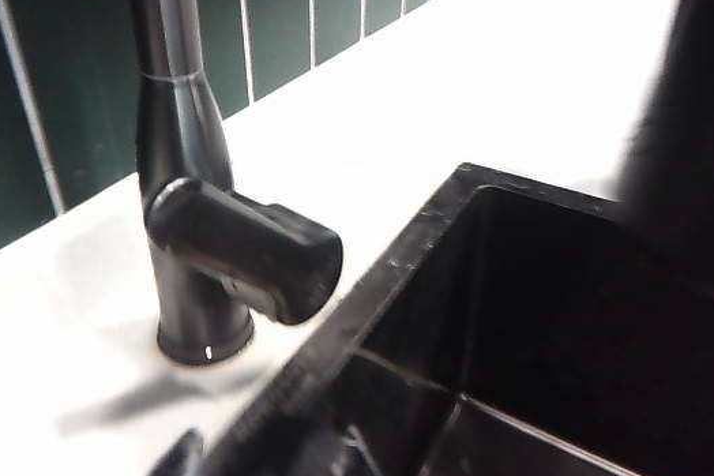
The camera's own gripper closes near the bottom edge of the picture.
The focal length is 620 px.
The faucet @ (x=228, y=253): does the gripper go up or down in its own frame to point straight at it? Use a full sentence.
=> For pointing at the faucet @ (x=228, y=253), the required vertical shift in the gripper frame is down.
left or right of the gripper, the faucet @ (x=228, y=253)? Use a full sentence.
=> In this image, the faucet @ (x=228, y=253) sits on the gripper's left.
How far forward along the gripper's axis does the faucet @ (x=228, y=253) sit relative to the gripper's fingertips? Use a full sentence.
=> Ignoring sideways offset, the faucet @ (x=228, y=253) is ahead of the fingertips along the tool axis by 10 cm.
